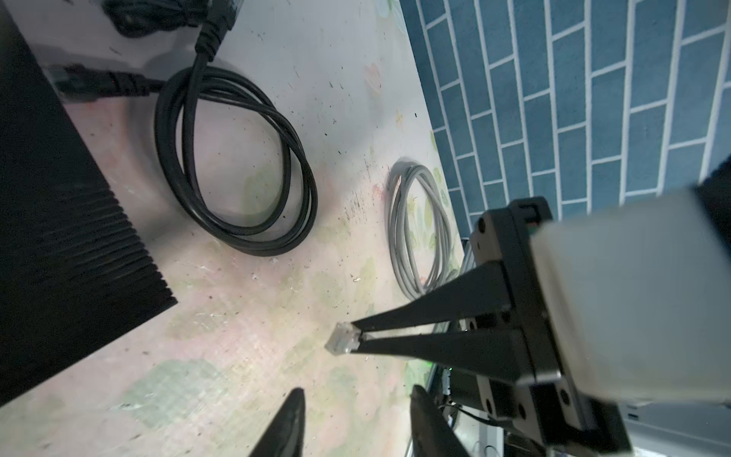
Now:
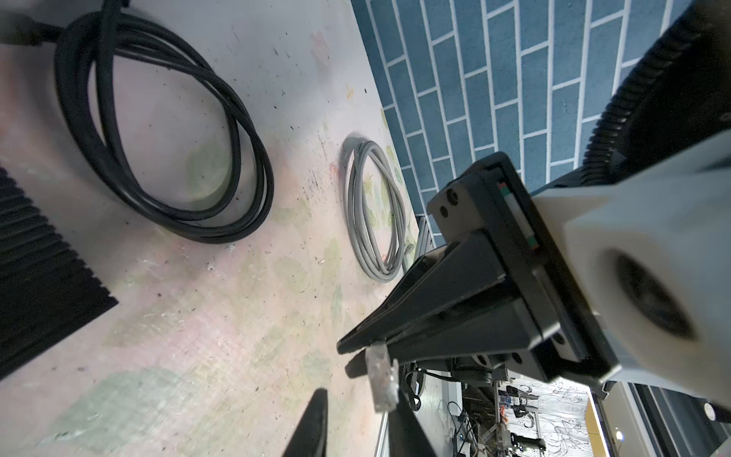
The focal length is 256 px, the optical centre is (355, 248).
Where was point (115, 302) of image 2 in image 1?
[176, 301]
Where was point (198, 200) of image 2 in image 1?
[251, 218]
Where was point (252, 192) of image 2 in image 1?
[297, 211]
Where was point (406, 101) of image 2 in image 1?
[458, 123]
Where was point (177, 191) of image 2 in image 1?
[234, 208]
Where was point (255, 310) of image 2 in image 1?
[289, 320]
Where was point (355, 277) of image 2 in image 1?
[389, 297]
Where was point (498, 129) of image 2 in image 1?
[561, 154]
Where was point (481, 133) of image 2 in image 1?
[540, 157]
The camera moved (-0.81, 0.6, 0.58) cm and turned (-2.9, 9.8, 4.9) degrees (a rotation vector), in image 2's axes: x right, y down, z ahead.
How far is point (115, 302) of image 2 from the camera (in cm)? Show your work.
In image 1: (176, 301)
Lens distortion: small
Corrected for the turn = (176, 301) rotated by (2.9, -9.8, -4.9) degrees = (110, 314)
Disparity in y = 314 - 302 = 12 px
Pixels from centre = 314 - 248 = 66 px
Depth = (focal length * move down - pixels from centre * move ahead) / disparity = (256 * 0.6 - 66 * 0.58) / 12 = (153.6 - 38.28) / 12 = 115.32 / 12 = 9.6 cm
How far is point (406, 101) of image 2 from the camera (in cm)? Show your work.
In image 1: (458, 123)
Lens distortion: small, but non-square pixels can throw off triangulation
Depth by eye ~ 49.6 cm
